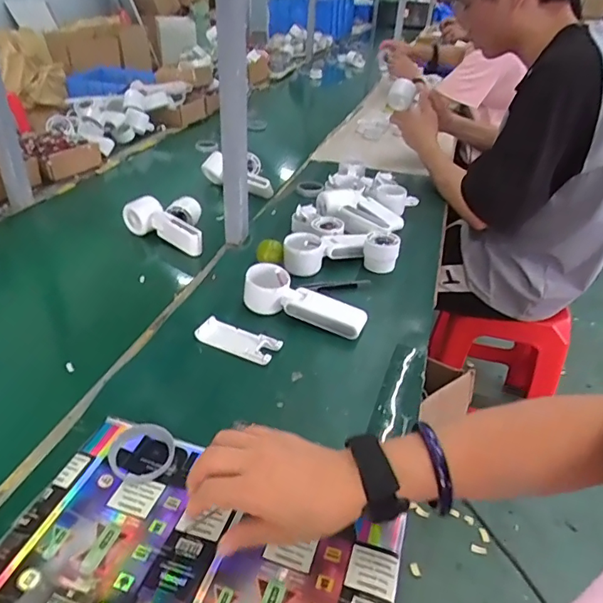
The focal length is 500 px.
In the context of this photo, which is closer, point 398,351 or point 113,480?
point 113,480

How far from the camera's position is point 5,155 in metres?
0.885

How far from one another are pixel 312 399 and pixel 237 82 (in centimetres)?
46.1

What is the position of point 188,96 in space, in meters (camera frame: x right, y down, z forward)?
(-0.370, -0.672, 1.626)

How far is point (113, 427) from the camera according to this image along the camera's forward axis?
1.647ft

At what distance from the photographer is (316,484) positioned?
1.179 feet

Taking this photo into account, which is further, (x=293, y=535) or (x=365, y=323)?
(x=365, y=323)

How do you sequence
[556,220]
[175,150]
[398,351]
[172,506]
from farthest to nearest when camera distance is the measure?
[175,150] > [556,220] > [398,351] > [172,506]

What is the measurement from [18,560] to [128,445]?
0.414 feet

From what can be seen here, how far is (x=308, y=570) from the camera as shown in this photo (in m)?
0.395

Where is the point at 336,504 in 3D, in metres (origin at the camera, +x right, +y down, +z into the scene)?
(0.025, 0.146, 0.358)

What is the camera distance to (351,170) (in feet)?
3.550

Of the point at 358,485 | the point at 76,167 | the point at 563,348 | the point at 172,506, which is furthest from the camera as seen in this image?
the point at 563,348

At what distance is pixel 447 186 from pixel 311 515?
802mm

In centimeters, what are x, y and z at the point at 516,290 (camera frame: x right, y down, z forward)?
(47.0, -2.4, 108.8)

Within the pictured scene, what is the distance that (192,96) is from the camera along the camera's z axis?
63.63 inches

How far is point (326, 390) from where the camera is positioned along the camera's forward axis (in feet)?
1.858

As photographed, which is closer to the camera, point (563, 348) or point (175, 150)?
point (563, 348)

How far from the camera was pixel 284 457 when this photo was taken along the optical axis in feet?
1.245

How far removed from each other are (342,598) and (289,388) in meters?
0.235

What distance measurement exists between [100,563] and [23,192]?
0.746 m

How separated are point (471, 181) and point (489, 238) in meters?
0.151

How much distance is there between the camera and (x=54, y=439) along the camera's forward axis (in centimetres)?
49.6
